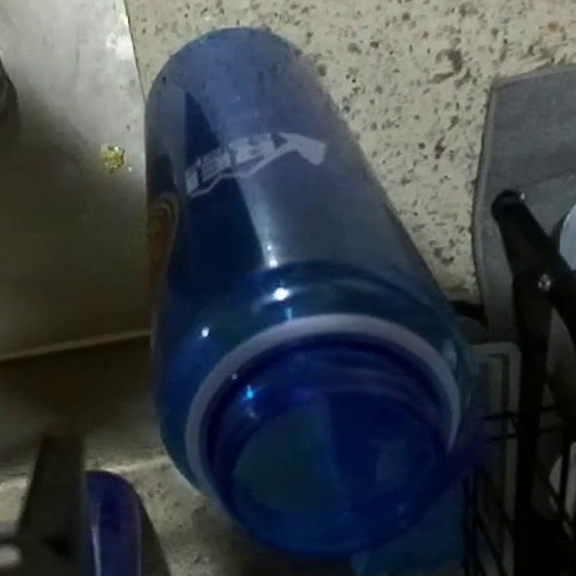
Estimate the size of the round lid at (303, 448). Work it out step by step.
Physical size ≈ 6.5 cm
Edges: (205, 450), (448, 446)
Size in pixels = sqrt((448 - 205)^2 + (450 - 446)^2) = 243 px
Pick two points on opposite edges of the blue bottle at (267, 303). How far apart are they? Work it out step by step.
Physical size ≈ 8.5 cm
Edges: (157, 367), (401, 228)
Size in pixels = sqrt((401 - 157)^2 + (367 - 228)^2) = 281 px
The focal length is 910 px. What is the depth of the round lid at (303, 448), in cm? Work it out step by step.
Depth = focal length * physical size / size in pixels = 910 * 6.5 / 243 = 24.3 cm
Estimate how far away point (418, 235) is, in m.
0.516
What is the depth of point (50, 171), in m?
0.653
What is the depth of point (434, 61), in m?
0.459
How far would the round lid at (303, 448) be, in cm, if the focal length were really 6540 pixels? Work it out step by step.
Depth = focal length * physical size / size in pixels = 6540 * 6.5 / 243 = 174.9 cm
